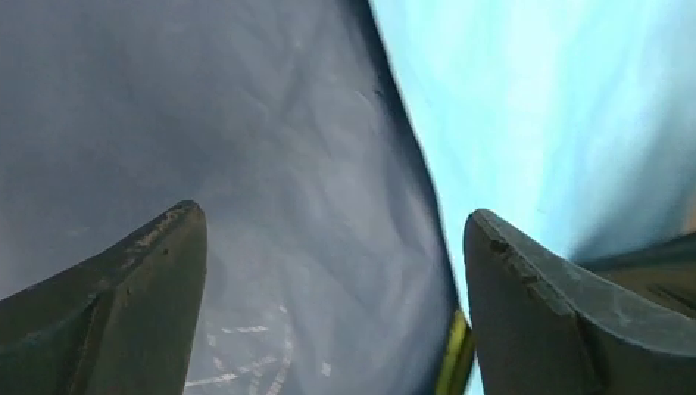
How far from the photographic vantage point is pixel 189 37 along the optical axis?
0.187 meters

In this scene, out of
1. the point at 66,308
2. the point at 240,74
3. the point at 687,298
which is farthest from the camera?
the point at 687,298

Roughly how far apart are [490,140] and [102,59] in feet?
0.460

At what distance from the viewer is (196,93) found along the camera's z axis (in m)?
0.192

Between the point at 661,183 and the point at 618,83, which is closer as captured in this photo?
the point at 618,83

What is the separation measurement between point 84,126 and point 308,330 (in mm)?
107

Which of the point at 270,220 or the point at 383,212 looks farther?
the point at 383,212

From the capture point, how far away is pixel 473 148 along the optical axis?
0.758 ft

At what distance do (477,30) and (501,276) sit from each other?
0.131 meters

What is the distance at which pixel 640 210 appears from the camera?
0.998ft

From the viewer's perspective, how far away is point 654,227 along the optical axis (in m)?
0.311

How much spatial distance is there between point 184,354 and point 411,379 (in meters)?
0.147

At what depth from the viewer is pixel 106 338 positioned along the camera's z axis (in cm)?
9.1

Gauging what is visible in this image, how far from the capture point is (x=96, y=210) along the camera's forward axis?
0.184 m

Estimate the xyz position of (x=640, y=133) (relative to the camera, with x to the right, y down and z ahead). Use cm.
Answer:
(13.4, -2.9, 28.9)

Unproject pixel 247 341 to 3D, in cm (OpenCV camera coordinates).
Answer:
(-3.4, 4.9, 22.2)

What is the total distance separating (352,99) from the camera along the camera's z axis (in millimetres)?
222

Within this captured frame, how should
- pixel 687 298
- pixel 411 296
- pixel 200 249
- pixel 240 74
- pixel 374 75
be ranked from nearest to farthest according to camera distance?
1. pixel 200 249
2. pixel 240 74
3. pixel 374 75
4. pixel 411 296
5. pixel 687 298

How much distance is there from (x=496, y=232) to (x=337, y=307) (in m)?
0.123

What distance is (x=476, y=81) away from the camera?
23.0 cm

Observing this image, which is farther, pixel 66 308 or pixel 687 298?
pixel 687 298

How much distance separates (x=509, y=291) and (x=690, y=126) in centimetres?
23.2

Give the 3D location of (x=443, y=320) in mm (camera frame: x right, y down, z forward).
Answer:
(39, 50, 264)
